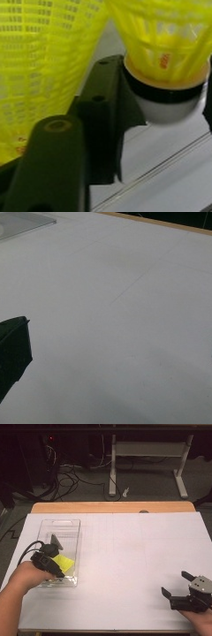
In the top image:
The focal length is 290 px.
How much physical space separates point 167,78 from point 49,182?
5.0cm

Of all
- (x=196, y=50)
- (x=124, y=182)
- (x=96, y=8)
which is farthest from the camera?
(x=124, y=182)

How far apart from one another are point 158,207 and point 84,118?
0.327ft

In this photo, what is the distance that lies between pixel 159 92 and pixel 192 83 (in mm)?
11

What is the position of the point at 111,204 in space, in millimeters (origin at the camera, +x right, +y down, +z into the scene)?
(3, 50, 152)

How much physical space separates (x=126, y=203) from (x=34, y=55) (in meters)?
0.09

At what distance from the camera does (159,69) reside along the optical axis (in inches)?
3.51

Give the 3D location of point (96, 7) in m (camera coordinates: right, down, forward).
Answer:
(-0.003, -0.036, 0.107)

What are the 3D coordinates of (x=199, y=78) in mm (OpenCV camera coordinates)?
(30, -9, 91)

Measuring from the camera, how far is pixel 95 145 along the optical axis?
8.0cm

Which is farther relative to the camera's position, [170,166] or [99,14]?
[170,166]

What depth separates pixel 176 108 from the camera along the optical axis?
94 mm

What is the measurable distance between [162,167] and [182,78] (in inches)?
2.87

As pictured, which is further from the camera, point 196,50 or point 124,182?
point 124,182

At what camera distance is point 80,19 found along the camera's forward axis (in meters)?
0.11

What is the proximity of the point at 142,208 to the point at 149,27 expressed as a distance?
0.11 metres

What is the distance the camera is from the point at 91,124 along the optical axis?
7.9 centimetres

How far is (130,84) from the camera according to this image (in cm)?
9.7

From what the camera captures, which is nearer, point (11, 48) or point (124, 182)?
point (11, 48)

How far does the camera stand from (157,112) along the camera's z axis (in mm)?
96

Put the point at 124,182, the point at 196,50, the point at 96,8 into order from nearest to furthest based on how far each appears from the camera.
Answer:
the point at 196,50, the point at 96,8, the point at 124,182

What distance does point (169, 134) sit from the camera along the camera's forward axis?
14.4 centimetres

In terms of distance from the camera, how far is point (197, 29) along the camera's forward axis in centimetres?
7.9
